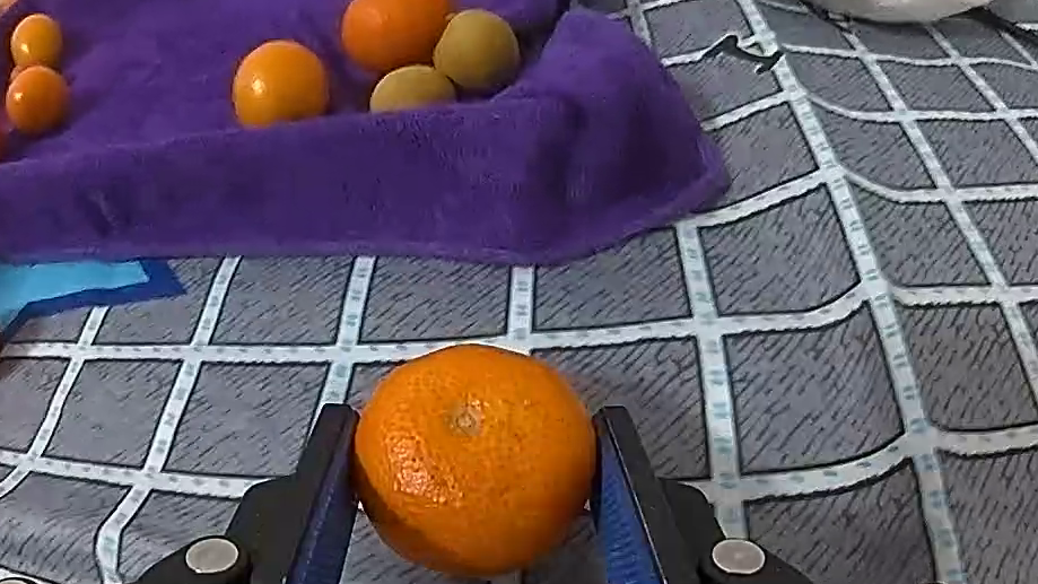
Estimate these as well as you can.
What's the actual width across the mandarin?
3.8cm

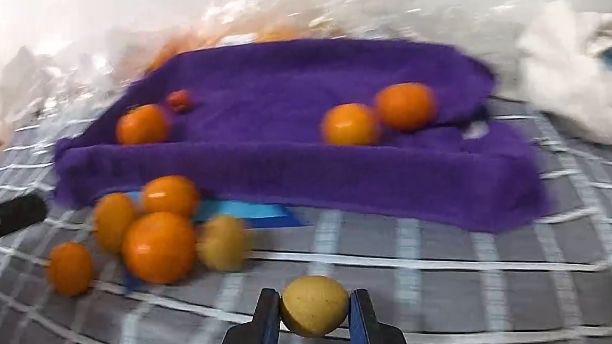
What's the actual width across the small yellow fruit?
2.3cm

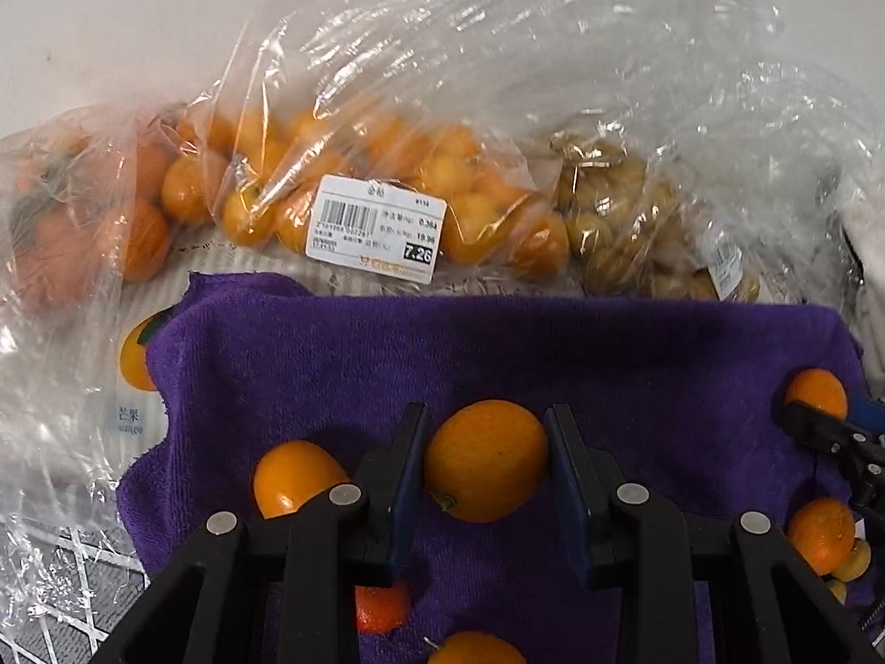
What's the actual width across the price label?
3.8cm

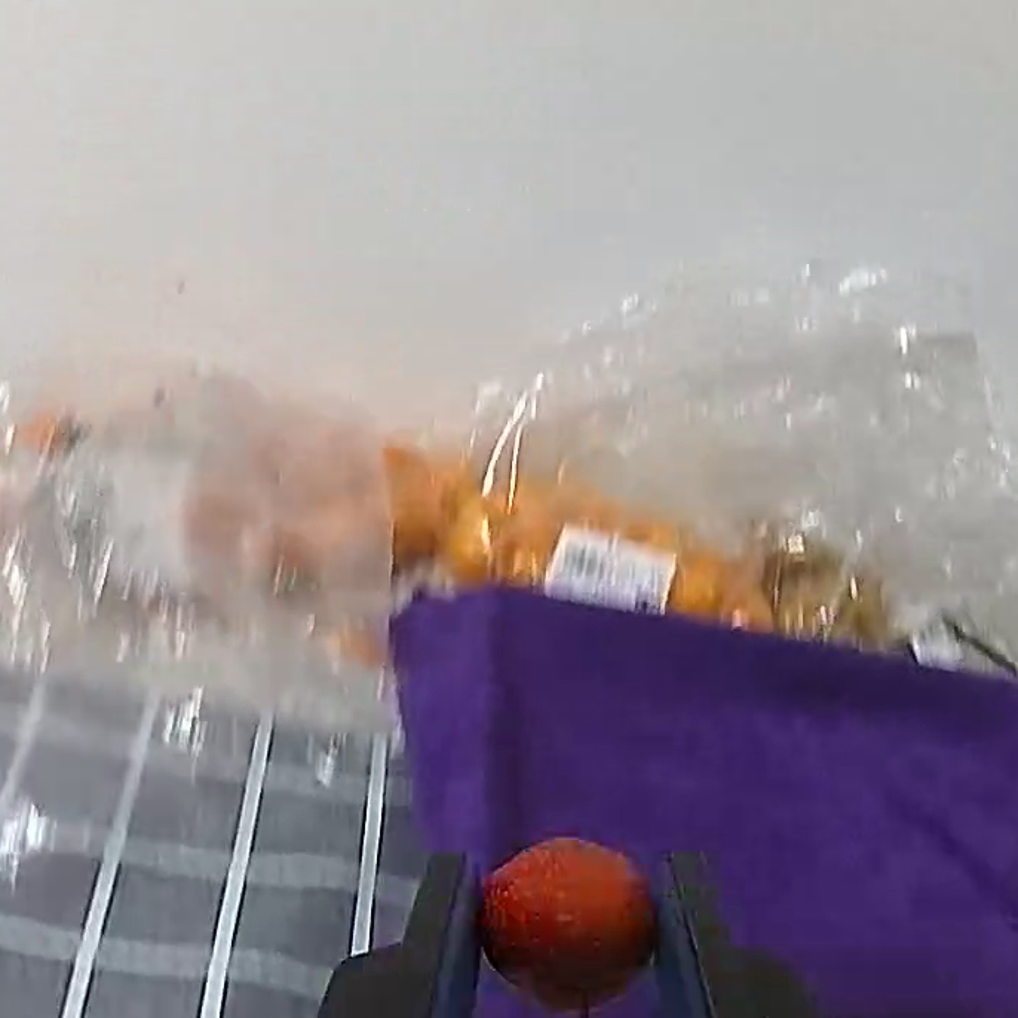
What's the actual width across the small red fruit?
2.3cm

